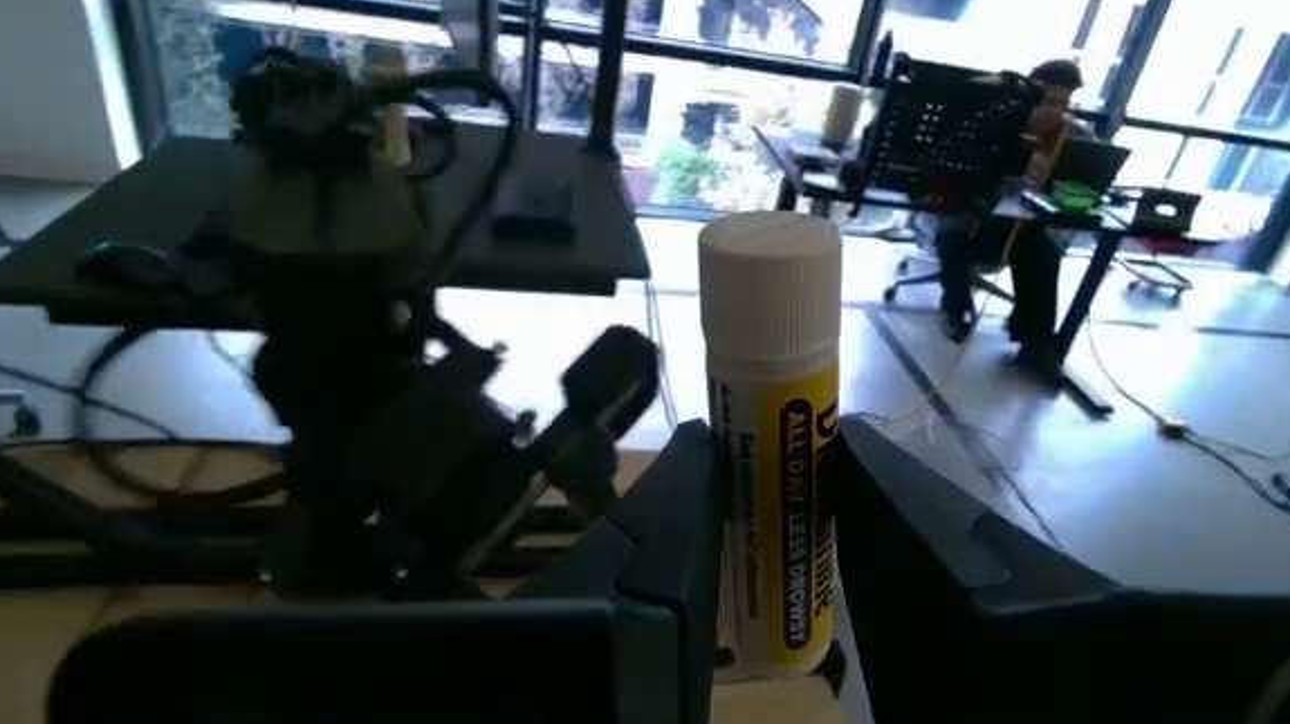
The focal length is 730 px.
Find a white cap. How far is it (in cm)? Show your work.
Position in the image: (768, 249)
Endpoints: (701, 285), (840, 285)
Apparent span = 840 − 701 = 139 px
True span ≈ 1.7 cm
Distance from the camera = focal length × true span ÷ apparent span = 730 × 1.7 ÷ 139 = 8.9 cm
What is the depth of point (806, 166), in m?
2.410
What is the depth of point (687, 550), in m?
0.067
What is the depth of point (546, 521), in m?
0.725
